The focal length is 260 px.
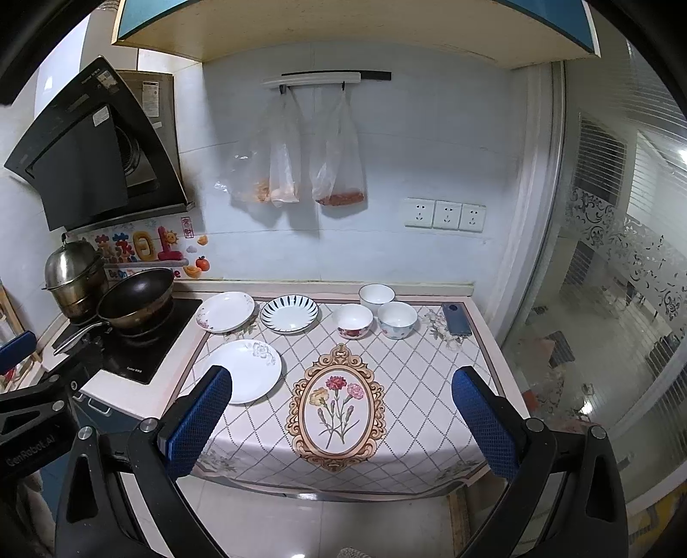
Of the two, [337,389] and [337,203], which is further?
[337,203]

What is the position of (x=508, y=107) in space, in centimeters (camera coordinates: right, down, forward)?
(51.0, -56.5, 53.4)

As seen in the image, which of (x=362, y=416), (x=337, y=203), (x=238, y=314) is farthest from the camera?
(x=238, y=314)

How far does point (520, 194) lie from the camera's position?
610mm

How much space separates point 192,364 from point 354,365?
0.462 m

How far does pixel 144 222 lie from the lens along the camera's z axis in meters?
0.799

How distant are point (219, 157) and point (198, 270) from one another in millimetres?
446

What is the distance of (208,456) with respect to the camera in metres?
0.534

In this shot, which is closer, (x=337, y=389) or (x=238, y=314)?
(x=337, y=389)

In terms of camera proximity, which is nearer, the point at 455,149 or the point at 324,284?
the point at 455,149

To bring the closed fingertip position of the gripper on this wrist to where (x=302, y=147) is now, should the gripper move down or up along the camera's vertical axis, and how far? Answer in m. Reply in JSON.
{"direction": "up", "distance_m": 0.440}

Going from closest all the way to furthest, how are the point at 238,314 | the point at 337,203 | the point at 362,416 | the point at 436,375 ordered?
the point at 362,416 < the point at 436,375 < the point at 337,203 < the point at 238,314

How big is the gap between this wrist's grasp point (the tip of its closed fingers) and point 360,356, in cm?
58.0

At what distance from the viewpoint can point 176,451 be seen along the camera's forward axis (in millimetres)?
64

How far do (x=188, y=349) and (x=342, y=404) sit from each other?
0.490 m

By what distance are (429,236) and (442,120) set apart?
0.375 metres

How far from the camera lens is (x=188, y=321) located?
0.807 meters

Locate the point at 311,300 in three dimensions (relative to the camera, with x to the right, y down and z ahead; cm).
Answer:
(-9.7, 2.5, 86.3)

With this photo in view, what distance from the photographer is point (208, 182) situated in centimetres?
72.6

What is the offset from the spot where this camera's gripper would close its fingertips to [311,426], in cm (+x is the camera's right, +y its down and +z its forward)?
(-6.6, 25.4, 39.2)

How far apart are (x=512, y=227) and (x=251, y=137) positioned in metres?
0.805

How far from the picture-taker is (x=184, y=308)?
86.1cm

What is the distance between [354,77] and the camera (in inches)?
20.57

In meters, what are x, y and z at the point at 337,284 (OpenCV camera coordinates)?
(-0.014, -0.028, 0.917)

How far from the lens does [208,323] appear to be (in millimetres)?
798

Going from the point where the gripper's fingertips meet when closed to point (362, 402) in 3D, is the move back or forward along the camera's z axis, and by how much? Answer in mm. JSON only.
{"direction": "forward", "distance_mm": 442}

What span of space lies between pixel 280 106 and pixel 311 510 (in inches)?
60.83
